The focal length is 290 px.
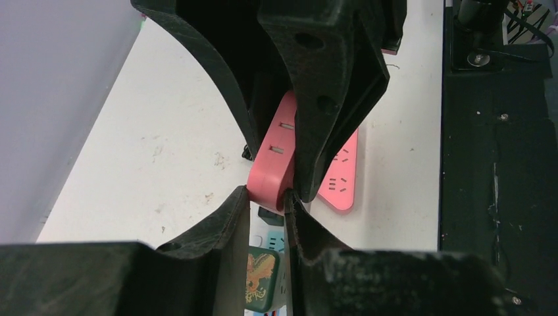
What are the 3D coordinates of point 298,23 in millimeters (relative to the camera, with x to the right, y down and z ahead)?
(5, -32, 66)

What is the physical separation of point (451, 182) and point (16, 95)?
76.8 centimetres

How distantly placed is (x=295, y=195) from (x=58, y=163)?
0.694 metres

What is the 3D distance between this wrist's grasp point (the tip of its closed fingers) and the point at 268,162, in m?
0.023

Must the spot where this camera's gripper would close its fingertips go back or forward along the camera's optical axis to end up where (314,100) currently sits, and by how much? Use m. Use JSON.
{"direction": "back", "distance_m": 0.049}

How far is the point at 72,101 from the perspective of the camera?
634 millimetres

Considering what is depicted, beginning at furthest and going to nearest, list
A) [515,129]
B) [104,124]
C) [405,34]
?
[104,124], [405,34], [515,129]

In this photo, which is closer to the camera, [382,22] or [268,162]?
[382,22]

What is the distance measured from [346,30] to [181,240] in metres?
0.069

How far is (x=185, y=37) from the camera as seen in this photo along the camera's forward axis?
9.7 centimetres

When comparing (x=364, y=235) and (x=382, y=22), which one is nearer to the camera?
(x=382, y=22)

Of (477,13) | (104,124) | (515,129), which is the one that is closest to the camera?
(515,129)

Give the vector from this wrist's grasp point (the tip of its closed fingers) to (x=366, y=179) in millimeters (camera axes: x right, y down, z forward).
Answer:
(137, 10, 275)

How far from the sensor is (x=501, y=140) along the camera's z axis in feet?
1.274

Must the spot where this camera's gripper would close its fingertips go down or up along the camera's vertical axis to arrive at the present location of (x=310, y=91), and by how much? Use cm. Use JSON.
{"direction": "up", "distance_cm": 4.1}

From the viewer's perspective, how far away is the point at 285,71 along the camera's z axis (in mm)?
142

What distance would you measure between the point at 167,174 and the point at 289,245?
1.634 ft

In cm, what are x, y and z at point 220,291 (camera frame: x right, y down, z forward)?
(-1.3, 2.9, 6.3)

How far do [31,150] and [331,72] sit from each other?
712 mm

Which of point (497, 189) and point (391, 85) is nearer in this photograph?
point (497, 189)

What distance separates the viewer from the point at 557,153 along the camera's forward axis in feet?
1.193

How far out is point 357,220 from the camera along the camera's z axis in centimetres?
40.5

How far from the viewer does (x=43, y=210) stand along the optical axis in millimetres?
596

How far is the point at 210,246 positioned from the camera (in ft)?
0.246

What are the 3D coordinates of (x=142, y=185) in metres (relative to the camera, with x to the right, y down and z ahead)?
(-0.255, 0.046, 0.537)

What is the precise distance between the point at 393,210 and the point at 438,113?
0.552 ft

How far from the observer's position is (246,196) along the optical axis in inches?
5.07
